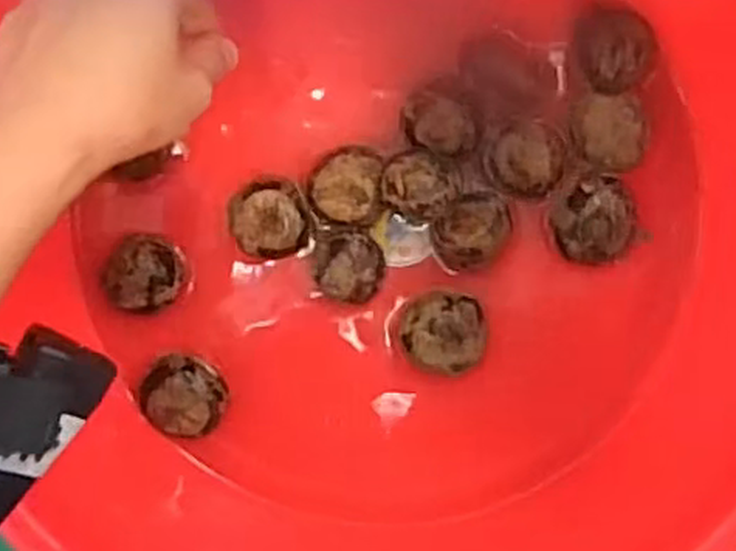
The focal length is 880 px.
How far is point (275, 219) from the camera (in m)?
0.44
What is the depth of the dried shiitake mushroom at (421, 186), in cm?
43.3
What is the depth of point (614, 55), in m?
0.43
